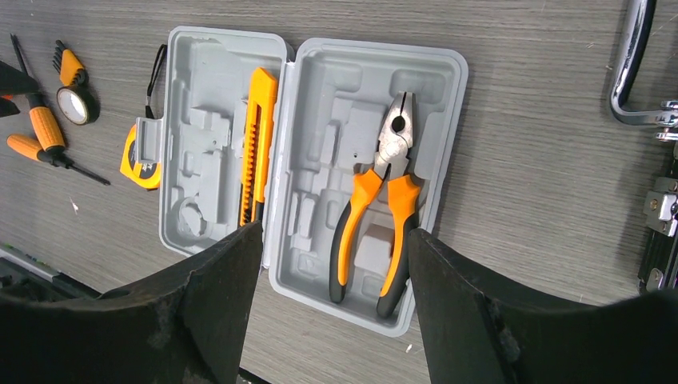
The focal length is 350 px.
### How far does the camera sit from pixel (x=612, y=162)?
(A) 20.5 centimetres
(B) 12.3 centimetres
(A)

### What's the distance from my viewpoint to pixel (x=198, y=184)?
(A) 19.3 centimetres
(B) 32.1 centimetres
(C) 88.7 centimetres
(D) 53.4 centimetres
(B)

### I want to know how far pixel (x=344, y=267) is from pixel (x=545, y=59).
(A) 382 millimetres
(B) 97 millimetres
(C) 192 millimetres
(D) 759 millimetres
(C)

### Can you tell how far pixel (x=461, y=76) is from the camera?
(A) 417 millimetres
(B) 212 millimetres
(B)

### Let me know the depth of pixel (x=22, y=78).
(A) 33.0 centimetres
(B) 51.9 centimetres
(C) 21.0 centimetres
(A)

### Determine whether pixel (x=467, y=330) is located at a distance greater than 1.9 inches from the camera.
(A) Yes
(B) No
(A)

